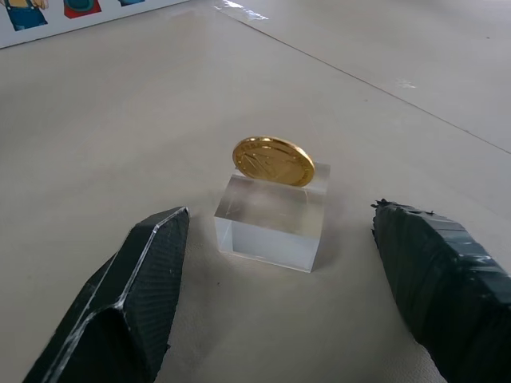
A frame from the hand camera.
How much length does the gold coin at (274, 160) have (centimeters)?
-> 2.6 cm
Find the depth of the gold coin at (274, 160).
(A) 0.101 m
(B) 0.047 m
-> (A) 0.101 m
